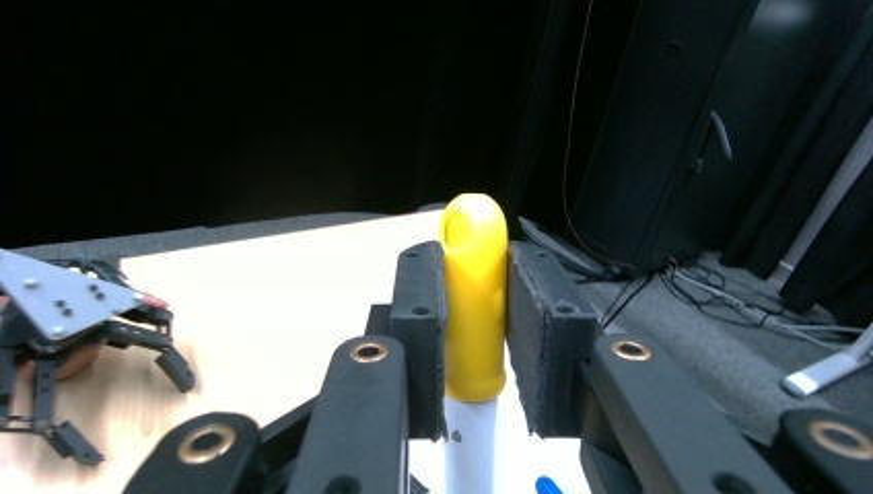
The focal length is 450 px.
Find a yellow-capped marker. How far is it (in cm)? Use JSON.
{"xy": [474, 241], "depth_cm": 9.7}
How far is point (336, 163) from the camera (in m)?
1.389
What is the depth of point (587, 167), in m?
1.634
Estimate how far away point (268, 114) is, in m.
1.222
